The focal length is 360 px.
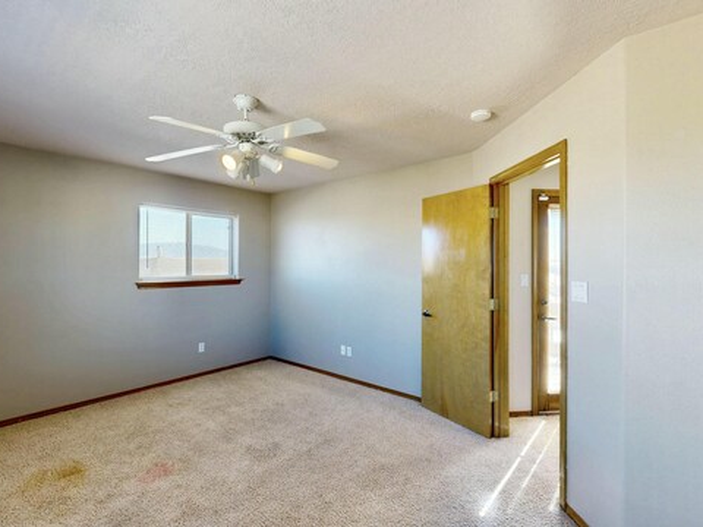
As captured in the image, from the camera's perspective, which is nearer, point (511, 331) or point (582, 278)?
point (582, 278)

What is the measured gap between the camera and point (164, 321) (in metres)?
4.16

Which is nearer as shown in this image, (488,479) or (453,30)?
(453,30)

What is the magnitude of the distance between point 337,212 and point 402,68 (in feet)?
8.74

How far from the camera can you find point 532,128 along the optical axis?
2.36 meters

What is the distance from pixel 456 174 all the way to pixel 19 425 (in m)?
4.48

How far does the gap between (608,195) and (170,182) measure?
418 cm

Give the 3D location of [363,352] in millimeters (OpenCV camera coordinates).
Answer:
(147, 1036, 4226)

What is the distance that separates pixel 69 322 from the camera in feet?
11.4

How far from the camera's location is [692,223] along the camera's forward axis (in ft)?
4.88

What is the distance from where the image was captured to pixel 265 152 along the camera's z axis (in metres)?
2.29

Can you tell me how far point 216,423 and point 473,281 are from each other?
255 cm

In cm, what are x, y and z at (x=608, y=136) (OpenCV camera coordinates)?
(125, -62, 174)

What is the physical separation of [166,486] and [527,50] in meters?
3.19

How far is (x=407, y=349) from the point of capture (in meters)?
3.84

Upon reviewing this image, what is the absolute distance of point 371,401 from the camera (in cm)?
368

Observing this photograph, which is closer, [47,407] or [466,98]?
[466,98]

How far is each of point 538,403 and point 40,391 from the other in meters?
4.56

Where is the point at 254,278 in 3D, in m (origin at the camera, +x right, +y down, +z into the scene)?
(-1.37, 0.21, 5.10)

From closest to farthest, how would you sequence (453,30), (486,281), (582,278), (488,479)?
(453,30), (582,278), (488,479), (486,281)

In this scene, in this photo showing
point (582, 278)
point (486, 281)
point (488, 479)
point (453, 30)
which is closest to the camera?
point (453, 30)

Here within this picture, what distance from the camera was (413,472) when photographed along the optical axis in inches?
95.3

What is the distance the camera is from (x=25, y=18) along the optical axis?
5.02 feet
